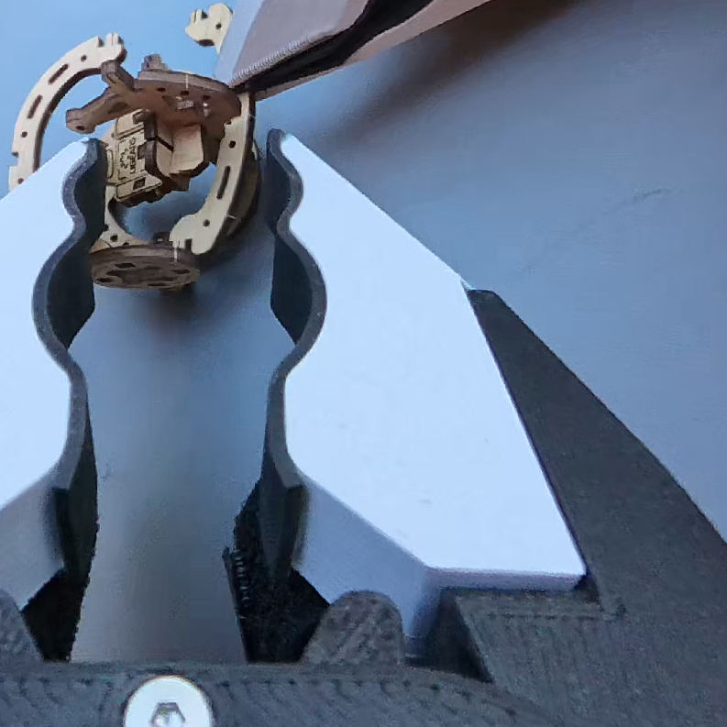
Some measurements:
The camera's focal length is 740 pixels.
- the wooden model at (141, 157) range from camera: 0.130 m
- pixel (401, 556) depth estimate: 0.072 m
- which farther pixel (192, 570) or pixel (306, 664): Pixel (192, 570)
- foreground pick, pixel (294, 48) vs pixel (7, 31): Pixel (294, 48)
- pixel (487, 648) ↔ the wooden model at (141, 157) distance: 0.100 m
- depth gap pixel (603, 16) vs pixel (487, 648): 0.092 m
- distance between pixel (294, 48) and pixel (7, 31): 0.095 m
- distance between pixel (401, 556) and pixel (192, 570): 0.086 m
